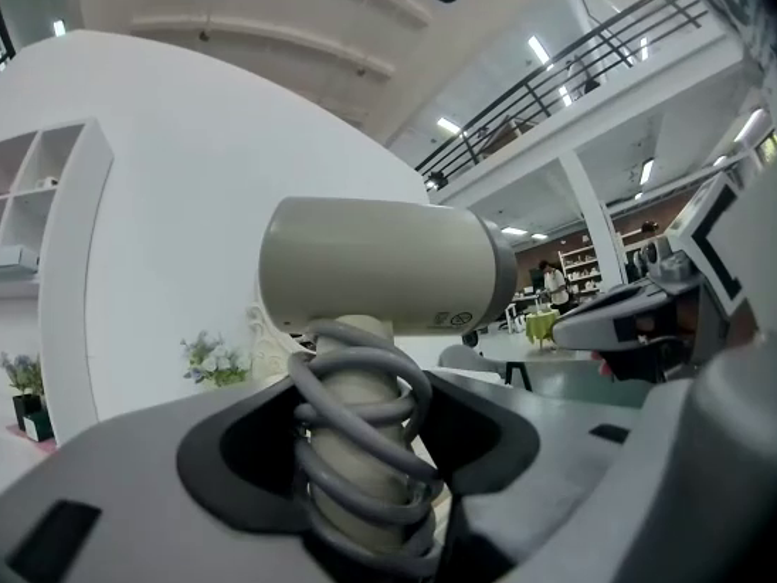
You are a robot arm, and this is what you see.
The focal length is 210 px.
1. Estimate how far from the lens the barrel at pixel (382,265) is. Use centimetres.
Along the camera's viewing axis, the barrel at pixel (382,265) is 9.4 cm out.
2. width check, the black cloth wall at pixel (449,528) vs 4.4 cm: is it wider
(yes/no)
I can't answer that: there isn't a black cloth wall in the photo.
